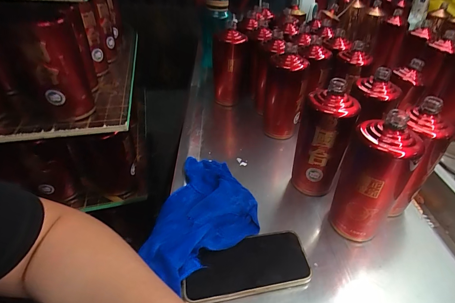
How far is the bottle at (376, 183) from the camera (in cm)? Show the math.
Opposite edges: (406, 112), (338, 234)
True size ≈ 19.6 cm
Size in the image = sqrt((406 - 338)^2 + (234 - 112)^2) = 140 px
Focal length ≈ 270 px
Depth = focal length * true size / size in the image = 270 * 19.6 / 140 = 37.8 cm
